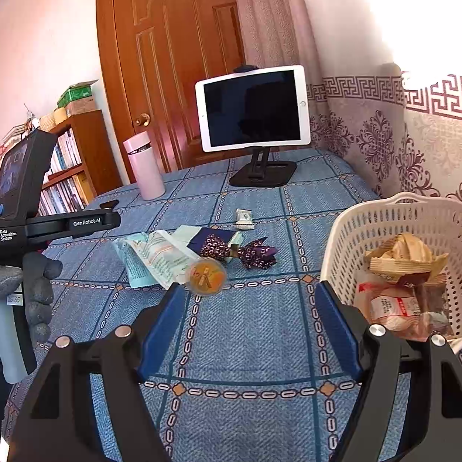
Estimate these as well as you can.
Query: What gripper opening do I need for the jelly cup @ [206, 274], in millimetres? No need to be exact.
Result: 45
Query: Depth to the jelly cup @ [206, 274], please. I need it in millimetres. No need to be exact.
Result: 243
